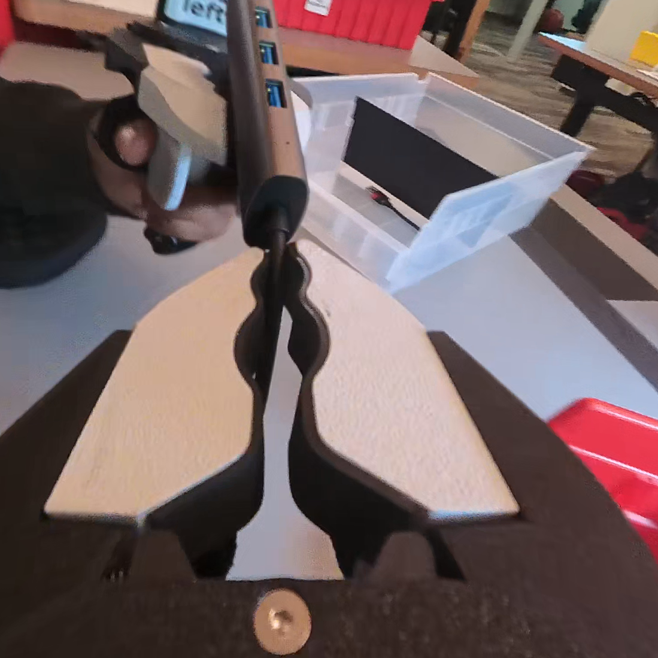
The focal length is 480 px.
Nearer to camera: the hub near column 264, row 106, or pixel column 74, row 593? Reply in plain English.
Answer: Should be pixel column 74, row 593.
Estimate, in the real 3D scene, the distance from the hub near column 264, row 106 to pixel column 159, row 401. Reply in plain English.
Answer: It comes to 92 mm.
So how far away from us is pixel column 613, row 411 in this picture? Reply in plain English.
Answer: Depth: 212 mm.
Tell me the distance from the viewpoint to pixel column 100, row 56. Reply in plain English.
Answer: That's 619 mm.
